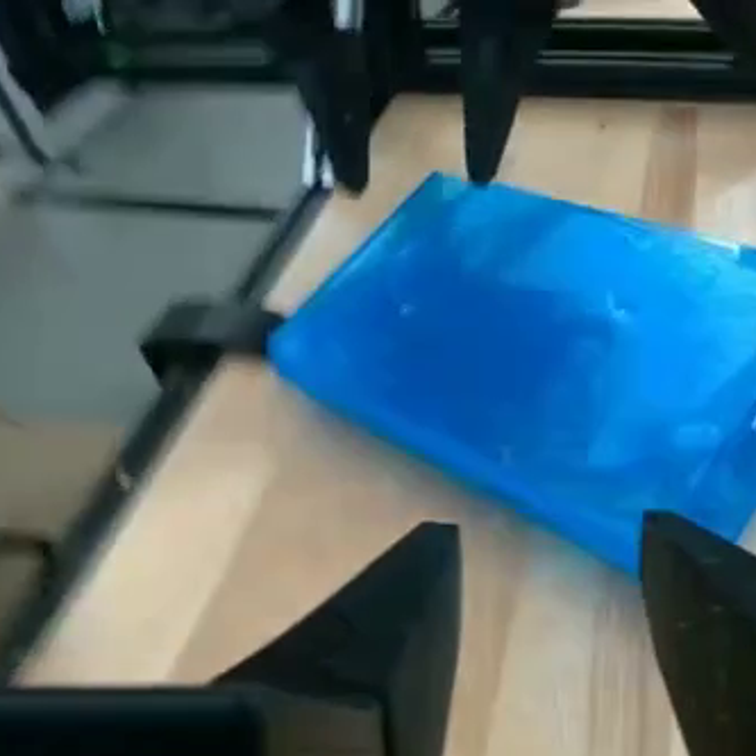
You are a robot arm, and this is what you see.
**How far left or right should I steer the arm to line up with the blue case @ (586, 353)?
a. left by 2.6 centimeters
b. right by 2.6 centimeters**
b. right by 2.6 centimeters

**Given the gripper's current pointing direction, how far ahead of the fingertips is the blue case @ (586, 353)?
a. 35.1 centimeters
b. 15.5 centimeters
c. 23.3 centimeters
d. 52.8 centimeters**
b. 15.5 centimeters

